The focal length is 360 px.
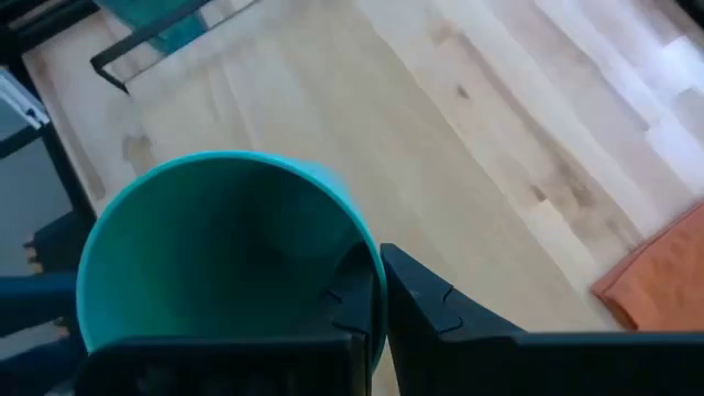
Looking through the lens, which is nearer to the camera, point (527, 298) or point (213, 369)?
point (213, 369)

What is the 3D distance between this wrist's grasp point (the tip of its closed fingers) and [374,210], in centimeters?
14.7

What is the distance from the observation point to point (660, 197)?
38.7 cm

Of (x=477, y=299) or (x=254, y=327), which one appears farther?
(x=477, y=299)

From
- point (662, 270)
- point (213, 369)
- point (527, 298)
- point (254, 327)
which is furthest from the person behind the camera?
point (662, 270)

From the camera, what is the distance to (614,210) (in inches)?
15.28

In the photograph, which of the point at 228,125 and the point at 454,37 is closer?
the point at 228,125

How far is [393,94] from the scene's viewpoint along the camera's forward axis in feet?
0.884

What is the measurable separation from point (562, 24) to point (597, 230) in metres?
0.251

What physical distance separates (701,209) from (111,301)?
520 mm

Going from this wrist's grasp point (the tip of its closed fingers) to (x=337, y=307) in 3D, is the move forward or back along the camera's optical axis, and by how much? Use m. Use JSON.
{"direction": "back", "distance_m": 0.042}

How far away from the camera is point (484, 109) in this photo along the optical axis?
1.374 feet

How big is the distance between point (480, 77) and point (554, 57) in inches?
3.66

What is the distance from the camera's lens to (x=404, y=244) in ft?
0.820

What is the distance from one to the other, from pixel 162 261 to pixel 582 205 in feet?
1.380

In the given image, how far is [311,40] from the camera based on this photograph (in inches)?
11.18

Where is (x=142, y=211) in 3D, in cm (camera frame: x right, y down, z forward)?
(-5.8, 0.4, 10.0)

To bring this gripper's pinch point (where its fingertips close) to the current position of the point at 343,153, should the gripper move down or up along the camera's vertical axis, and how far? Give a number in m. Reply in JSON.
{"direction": "up", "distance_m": 0.052}

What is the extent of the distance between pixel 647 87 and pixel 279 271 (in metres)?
0.480

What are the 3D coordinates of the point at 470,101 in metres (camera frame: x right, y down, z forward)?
(0.142, -0.114, 0.422)

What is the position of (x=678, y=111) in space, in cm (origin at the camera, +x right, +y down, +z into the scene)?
(37.3, -9.9, 40.3)

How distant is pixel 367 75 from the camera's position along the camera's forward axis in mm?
274

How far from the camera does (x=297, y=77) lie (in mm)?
278

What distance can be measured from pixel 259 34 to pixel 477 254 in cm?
24.1

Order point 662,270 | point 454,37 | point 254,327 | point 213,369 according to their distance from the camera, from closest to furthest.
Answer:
point 213,369
point 254,327
point 662,270
point 454,37

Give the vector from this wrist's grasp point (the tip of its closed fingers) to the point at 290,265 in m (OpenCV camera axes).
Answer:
(-0.038, 0.012, 0.054)

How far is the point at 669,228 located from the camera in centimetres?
38.1
